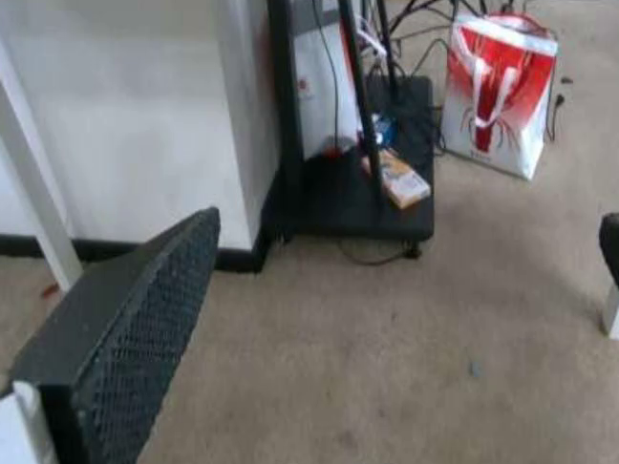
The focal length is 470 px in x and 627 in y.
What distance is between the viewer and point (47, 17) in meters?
0.925

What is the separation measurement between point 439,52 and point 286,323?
122.8cm

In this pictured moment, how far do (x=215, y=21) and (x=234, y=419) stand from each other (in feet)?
1.796

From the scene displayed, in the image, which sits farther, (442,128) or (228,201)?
(442,128)

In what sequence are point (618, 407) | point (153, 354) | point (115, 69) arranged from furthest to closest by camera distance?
1. point (115, 69)
2. point (618, 407)
3. point (153, 354)

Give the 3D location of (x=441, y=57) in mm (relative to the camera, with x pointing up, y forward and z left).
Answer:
(526, 1788, -533)

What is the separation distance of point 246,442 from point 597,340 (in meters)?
0.704

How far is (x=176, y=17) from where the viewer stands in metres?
0.871

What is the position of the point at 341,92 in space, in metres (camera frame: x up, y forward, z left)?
(0.256, 1.120, -0.080)

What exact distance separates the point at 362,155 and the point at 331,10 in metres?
0.310

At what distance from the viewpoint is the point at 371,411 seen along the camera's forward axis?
84.9 centimetres

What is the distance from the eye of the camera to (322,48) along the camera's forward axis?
42.40 inches

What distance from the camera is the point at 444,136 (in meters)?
1.350

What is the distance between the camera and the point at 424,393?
2.812ft

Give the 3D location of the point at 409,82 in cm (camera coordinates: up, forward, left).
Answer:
(37.7, 151.3, -33.7)

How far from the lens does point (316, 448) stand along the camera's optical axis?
0.820 meters

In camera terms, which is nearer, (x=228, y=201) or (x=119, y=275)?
(x=119, y=275)

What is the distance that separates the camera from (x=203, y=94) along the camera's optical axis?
933mm

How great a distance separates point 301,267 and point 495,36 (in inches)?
27.36

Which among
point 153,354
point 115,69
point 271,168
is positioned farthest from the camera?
point 271,168

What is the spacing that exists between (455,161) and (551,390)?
644 millimetres

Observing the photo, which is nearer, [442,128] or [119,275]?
[119,275]

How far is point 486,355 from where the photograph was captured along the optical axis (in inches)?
35.24
